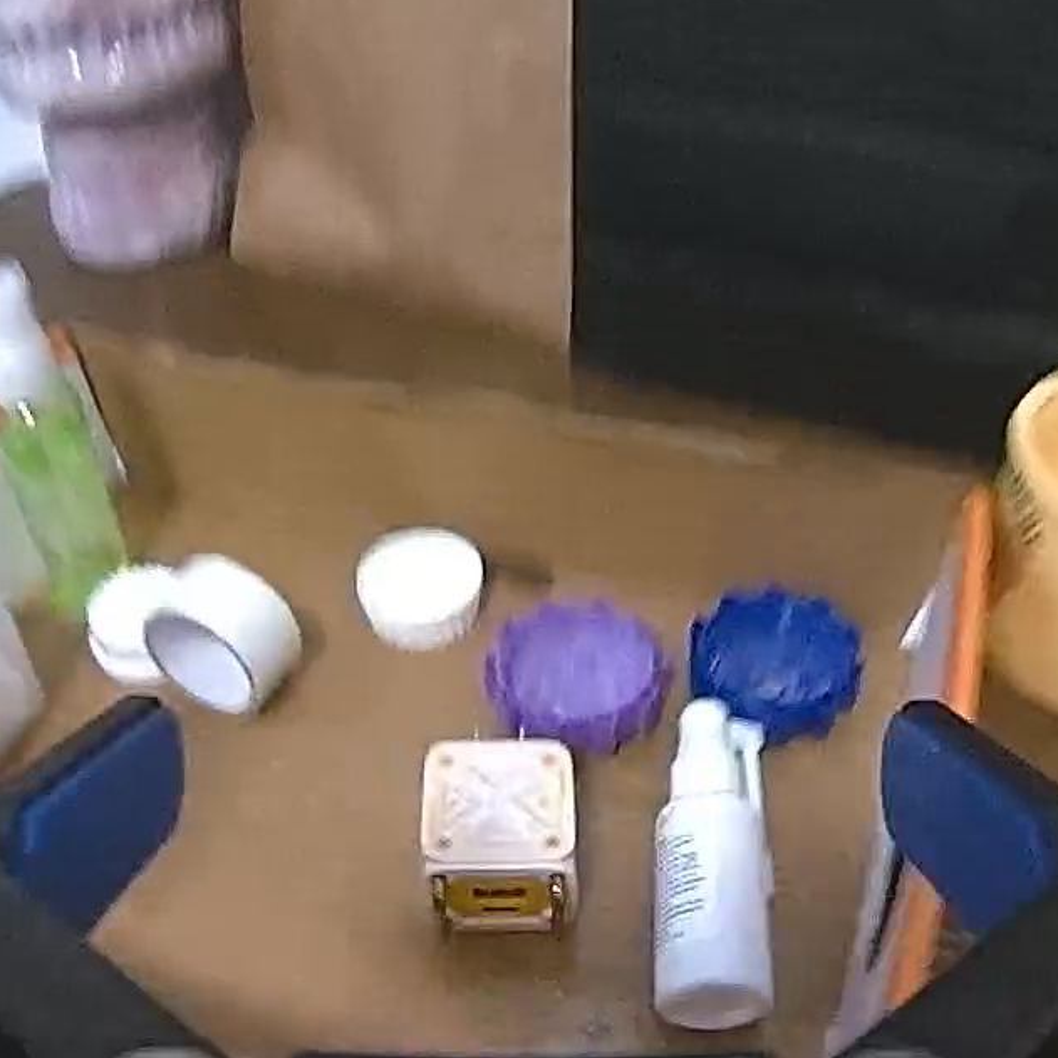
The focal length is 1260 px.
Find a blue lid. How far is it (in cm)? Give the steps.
Location: (778, 664)
Endpoints: (703, 613), (852, 708)
Size in the image = √((852 − 703)² + (708 − 613)²) = 177 px
True size ≈ 5.5 cm
Distance = focal length × true size ÷ size in the image = 1260 × 5.5 ÷ 177 = 39.2 cm
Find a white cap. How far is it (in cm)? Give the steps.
Location: (421, 589)
Endpoints: (354, 589), (485, 589)
Size in the image = 485 − 354 = 131 px
True size ≈ 4.3 cm
Distance = focal length × true size ÷ size in the image = 1260 × 4.3 ÷ 131 = 41.4 cm
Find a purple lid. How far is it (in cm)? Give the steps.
Location: (577, 673)
Endpoints: (487, 648), (665, 695)
Size in the image = √((665 − 487)² + (695 − 648)²) = 184 px
True size ≈ 5.6 cm
Distance = focal length × true size ÷ size in the image = 1260 × 5.6 ÷ 184 = 38.3 cm
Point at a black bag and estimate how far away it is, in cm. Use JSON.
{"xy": [921, 2], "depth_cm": 39.9}
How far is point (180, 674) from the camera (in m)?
0.387
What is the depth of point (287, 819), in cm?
35.0
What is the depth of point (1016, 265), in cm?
43.0
